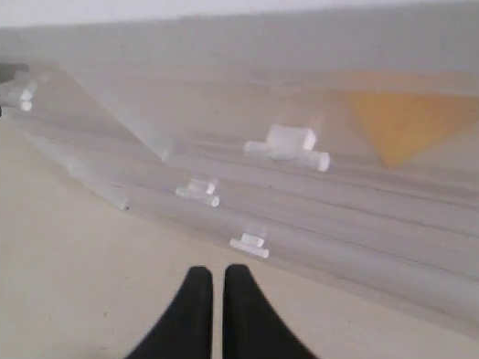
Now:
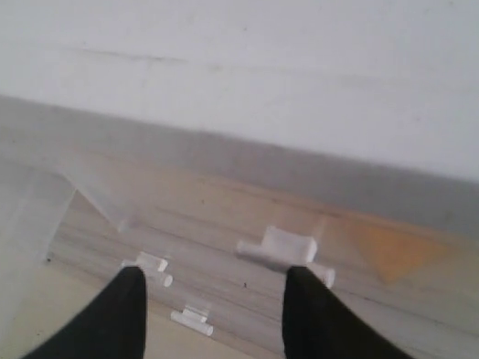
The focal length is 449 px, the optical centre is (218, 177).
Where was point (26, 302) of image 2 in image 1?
[111, 245]
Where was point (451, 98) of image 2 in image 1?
out of view
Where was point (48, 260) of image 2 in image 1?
[127, 209]
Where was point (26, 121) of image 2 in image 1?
[64, 48]
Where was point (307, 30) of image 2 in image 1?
out of view
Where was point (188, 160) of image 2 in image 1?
[183, 50]
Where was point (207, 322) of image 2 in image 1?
[263, 246]
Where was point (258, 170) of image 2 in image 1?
[233, 43]
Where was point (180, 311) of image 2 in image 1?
[238, 239]
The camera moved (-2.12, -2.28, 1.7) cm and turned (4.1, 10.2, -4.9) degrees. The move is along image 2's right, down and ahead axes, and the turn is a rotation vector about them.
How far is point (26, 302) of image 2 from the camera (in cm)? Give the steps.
Match in image 1: (111, 245)
Lens distortion: small
Corrected for the turn = (111, 245) rotated by (-4.1, -10.2, 4.9) degrees = (12, 270)
Disparity in y = 270 - 302 = -32 px
Pixels from centre = 270 - 177 = 93 px
Depth = (focal length * move down - pixels from centre * move ahead) / disparity = (449 * (-2.28) - 93 * 1.7) / (-32) = (-1023.72 - 158.1) / (-32) = -1181.82 / (-32) = 36.9 cm
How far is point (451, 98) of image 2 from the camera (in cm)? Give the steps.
Match in image 1: out of view, so can't triangulate
Depth ≈ 7.9 cm
